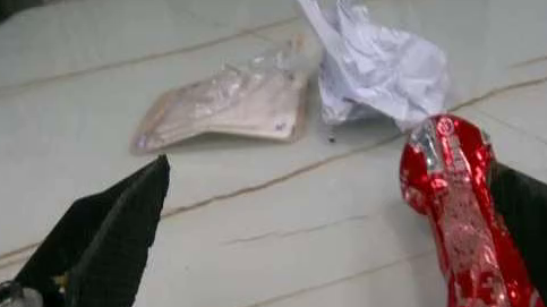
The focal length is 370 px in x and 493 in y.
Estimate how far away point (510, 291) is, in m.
0.164
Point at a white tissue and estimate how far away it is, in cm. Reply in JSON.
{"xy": [387, 70], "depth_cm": 33.2}
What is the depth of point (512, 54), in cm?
37.4
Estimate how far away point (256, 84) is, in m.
0.421
